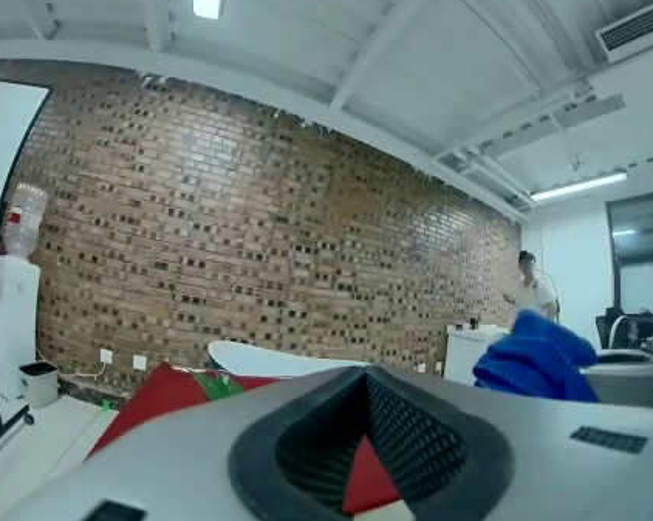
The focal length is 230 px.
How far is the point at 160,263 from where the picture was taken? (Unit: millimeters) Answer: 1550 millimeters
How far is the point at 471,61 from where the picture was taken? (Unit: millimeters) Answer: 1355 millimeters
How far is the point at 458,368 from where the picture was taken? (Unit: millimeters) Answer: 2234 millimeters
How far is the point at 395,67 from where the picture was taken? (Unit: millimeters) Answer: 1663 millimeters
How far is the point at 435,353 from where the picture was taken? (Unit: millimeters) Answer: 2366 millimeters
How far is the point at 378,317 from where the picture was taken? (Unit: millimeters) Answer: 2130 millimeters
